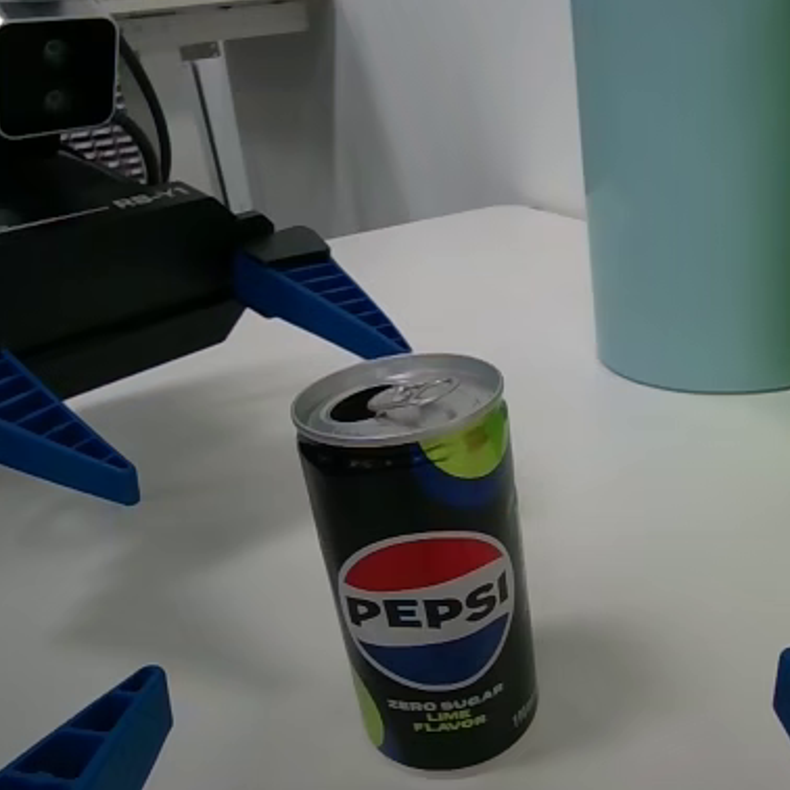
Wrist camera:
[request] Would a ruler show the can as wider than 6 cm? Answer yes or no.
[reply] No.
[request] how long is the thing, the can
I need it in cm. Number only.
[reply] 10.9
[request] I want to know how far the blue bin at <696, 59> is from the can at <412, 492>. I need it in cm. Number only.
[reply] 27.0
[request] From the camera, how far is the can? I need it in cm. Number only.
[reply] 18.2
